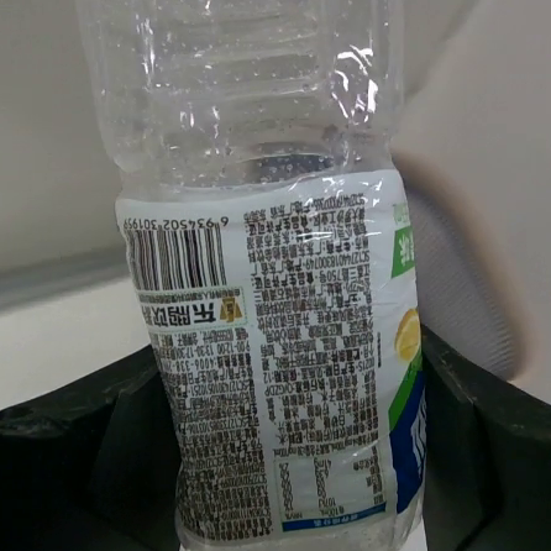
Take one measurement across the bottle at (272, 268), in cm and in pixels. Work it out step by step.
Real size ≈ 5.4 cm
Endpoints: (131, 276), (413, 261)
Apparent size = √((413 − 131)² + (276 − 261)²) = 282 px
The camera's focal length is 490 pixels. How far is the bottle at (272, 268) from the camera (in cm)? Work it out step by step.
Depth = focal length × real size / apparent size = 490 × 5.4 / 282 = 9.4 cm
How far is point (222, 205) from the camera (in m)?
0.085
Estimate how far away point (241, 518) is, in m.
0.096
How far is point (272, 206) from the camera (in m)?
0.086
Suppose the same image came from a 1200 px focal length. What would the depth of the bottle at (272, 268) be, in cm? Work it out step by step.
Depth = focal length × real size / apparent size = 1200 × 5.4 / 282 = 23.0 cm
